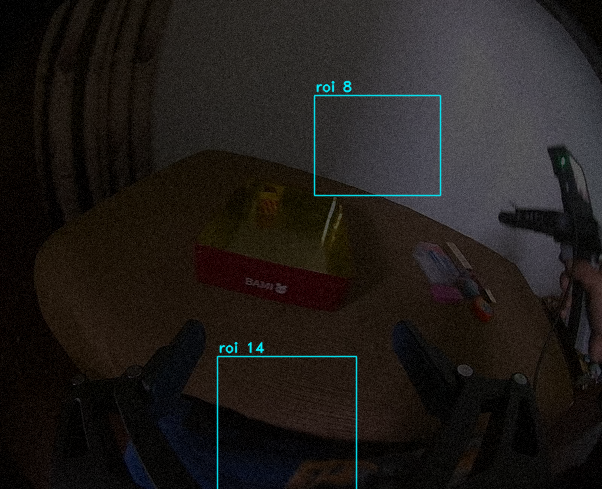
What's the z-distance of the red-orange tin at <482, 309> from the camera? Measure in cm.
Depth: 30.2 centimeters.
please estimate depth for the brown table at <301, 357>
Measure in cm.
20.7 centimeters, roughly.
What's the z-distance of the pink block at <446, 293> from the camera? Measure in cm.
Its depth is about 31.9 centimeters.
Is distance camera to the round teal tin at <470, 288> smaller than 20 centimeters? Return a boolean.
false
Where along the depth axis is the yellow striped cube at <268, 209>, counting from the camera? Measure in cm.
Looks like 40.0 centimeters.
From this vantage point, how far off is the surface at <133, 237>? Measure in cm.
About 27.5 centimeters from the camera.
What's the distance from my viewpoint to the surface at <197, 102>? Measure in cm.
The depth is 56.3 centimeters.
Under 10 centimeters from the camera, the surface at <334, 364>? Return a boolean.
false
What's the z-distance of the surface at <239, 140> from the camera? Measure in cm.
About 61.5 centimeters.
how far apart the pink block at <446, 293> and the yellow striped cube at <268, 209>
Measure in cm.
About 33.9 centimeters.
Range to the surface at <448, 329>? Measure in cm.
It's 27.1 centimeters away.
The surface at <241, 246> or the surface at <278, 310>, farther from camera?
Looks like the surface at <241, 246>.
